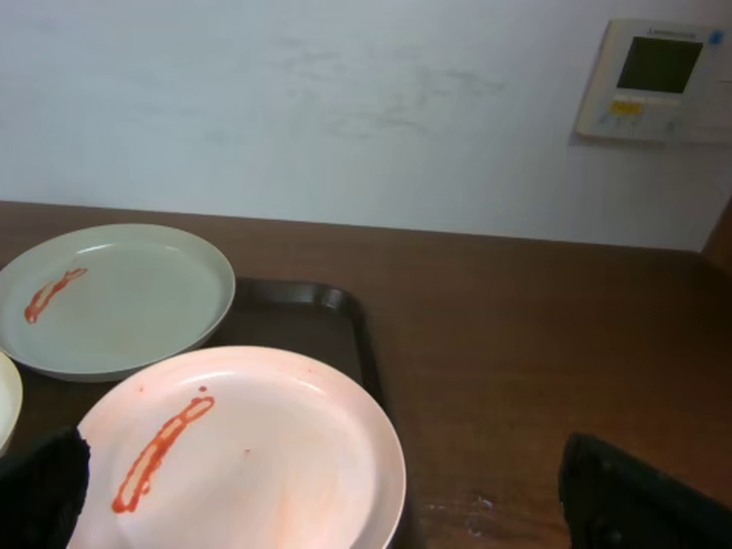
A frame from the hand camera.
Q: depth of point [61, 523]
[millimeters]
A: I'd estimate 83 millimeters.
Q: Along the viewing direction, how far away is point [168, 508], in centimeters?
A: Looks like 25.5 centimeters.
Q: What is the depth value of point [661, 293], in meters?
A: I'd estimate 0.582 meters.
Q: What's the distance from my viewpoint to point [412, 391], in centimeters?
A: Around 37.2 centimeters.
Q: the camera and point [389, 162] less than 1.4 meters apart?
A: Yes
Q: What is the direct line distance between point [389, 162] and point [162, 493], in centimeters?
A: 44.8 centimeters
